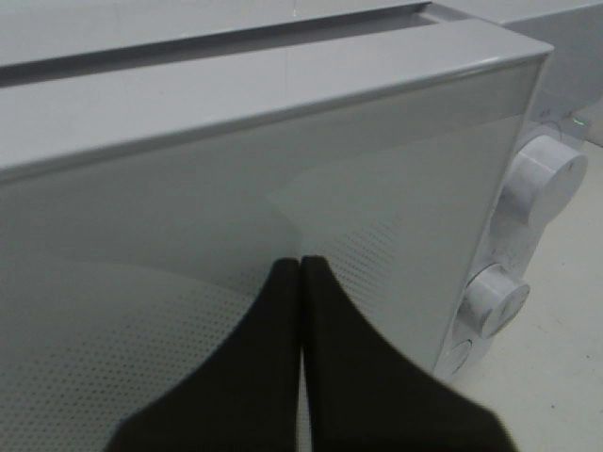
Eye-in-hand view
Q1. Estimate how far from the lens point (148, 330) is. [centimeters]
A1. It's about 11.2 cm away.

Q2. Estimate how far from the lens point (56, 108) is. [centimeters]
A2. It's about 9.1 cm away.

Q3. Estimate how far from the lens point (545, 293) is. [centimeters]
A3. It's about 44.8 cm away.

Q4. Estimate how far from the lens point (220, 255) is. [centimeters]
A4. It's about 11.4 cm away.

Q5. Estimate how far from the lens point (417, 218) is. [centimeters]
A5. It's about 15.7 cm away.

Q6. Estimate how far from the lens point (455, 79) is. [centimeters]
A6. It's about 12.8 cm away.

